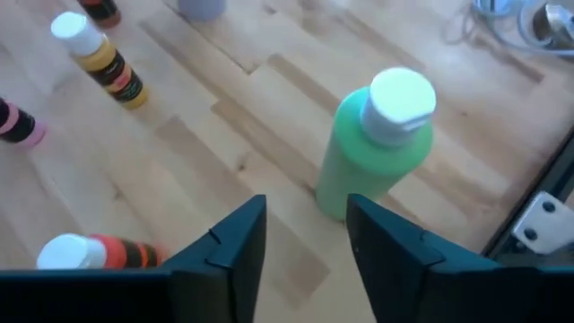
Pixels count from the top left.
If the white cap @ <397, 111> and the purple paint bottle @ <22, 131> were slid sideways until both sat on one line of sight from the camera, which would be hidden behind the other, the purple paint bottle @ <22, 131> or the white cap @ <397, 111>?

the purple paint bottle

When rendering a z-buffer whose values increase with distance from the camera, which has the smaller value, the purple paint bottle @ <22, 131> or the white cap @ <397, 111>?

the white cap

After rotating the image a quarter turn to the right, would the purple paint bottle @ <22, 131> sit below or above the white cap @ <397, 111>?

above

As seen from the camera, a string stretched from the purple paint bottle @ <22, 131> to the gripper would run in which direction, right or left?

right

